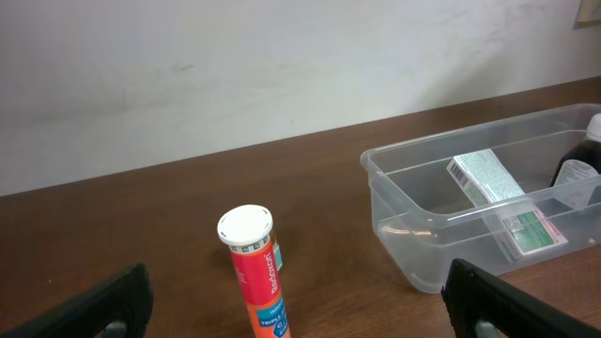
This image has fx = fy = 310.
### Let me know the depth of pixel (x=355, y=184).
46.1 centimetres.

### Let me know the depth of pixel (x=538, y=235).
27.6 centimetres.

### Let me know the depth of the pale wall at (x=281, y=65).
57.8 centimetres.

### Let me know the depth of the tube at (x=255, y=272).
18.8 centimetres.

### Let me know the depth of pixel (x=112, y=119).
54.8 centimetres.

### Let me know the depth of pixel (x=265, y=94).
59.4 centimetres.

